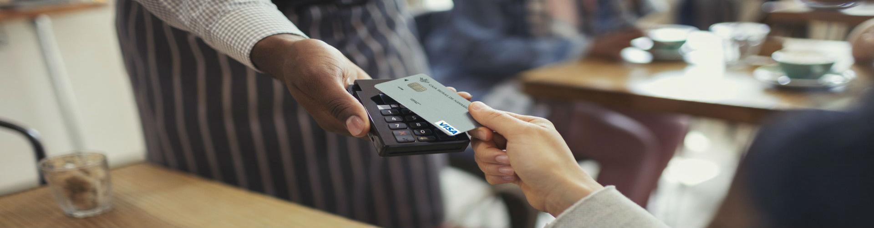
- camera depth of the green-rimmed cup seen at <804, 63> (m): 1.158
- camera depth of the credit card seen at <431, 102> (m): 0.709
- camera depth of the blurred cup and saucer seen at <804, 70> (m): 1.166
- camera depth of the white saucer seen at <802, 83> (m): 1.148
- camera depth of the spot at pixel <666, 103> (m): 1.142
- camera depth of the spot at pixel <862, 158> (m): 0.535
